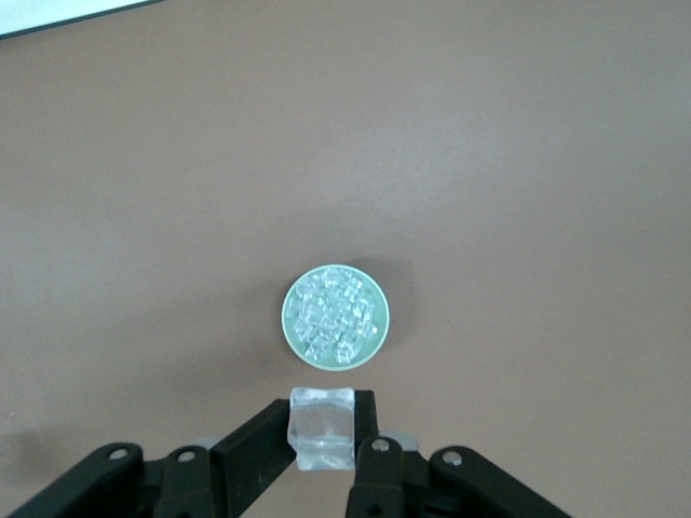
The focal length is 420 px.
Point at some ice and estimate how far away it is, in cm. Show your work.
Position in the image: (322, 414)
Edge pixels: (320, 390), (320, 469)
Apparent size = 469 − 390 = 79 px
True size ≈ 2.5 cm
Distance = focal length × true size ÷ apparent size = 420 × 2.5 ÷ 79 = 13.3 cm
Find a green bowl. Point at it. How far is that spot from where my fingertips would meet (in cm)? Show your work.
Where the fingertips would meet: pixel (320, 412), depth ≈ 16.4 cm
Green bowl: pixel (373, 344), depth ≈ 53.3 cm
Forward = object depth − fingertip depth = 53.3 − 16.4 = 36.9 cm
Right of the fingertips ≈ 4.3 cm
Down from the fingertips ≈ 4.7 cm
Total distance = √(forward² + right² + down²) = √(36.9² + 4.3² + 4.7²) = 37.4 cm
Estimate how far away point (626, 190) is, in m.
0.554
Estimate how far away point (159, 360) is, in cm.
58.1
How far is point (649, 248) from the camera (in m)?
0.561
